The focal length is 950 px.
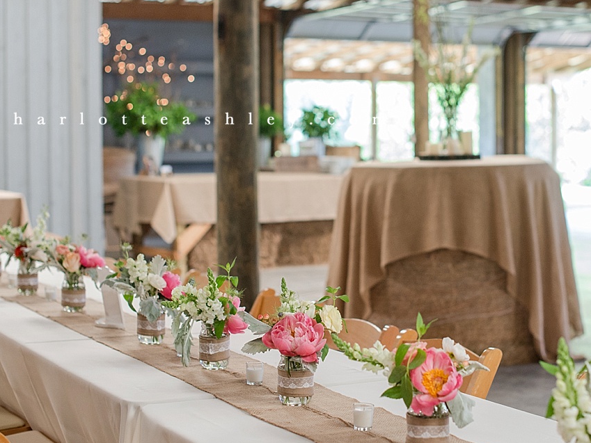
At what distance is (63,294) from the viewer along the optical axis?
11.0 feet

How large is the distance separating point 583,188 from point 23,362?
756 inches

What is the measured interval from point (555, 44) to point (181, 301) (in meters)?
17.2

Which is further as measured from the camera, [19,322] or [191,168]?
[191,168]

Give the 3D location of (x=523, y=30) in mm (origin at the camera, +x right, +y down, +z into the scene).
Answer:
(4339, -3650, 17773)

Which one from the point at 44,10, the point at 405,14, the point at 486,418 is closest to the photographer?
the point at 486,418

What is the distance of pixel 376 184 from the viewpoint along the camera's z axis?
17.8 feet

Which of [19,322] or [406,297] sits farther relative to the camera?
[406,297]

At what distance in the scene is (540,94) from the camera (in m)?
20.7

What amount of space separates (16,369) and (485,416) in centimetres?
151

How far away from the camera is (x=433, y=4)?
19.0 ft

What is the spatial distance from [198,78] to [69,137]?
710 cm

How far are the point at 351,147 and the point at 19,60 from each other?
16.8 feet

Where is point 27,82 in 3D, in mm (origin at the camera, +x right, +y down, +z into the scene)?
(-2260, -1177, 8092)

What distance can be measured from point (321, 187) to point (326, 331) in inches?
268

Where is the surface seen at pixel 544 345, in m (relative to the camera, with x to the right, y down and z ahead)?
(1.40, 0.70, 5.29)

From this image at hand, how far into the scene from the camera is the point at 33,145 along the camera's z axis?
8.10 m

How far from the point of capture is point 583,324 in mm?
6246

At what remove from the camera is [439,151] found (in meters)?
6.05

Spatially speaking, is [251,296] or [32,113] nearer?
[251,296]

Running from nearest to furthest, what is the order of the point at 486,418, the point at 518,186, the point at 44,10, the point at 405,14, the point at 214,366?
1. the point at 486,418
2. the point at 214,366
3. the point at 518,186
4. the point at 44,10
5. the point at 405,14

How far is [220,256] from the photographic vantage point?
17.5 feet

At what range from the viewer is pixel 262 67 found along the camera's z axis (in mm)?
15821
